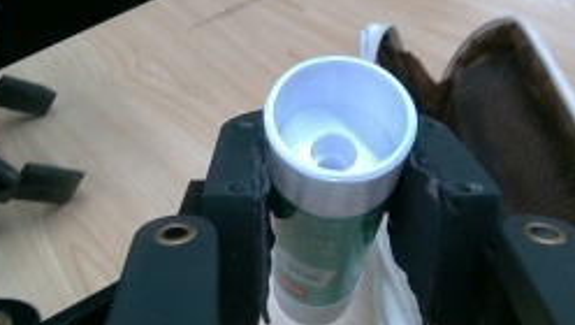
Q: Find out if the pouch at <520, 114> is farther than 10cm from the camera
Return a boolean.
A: true
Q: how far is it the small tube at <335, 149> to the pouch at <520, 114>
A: 19.2cm
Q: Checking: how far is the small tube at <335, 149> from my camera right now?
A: 9.7cm
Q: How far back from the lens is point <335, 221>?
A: 9.1cm
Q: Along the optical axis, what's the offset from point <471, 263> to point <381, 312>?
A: 9.7cm
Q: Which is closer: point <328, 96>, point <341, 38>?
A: point <328, 96>
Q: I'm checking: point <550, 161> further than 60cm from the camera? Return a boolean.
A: false
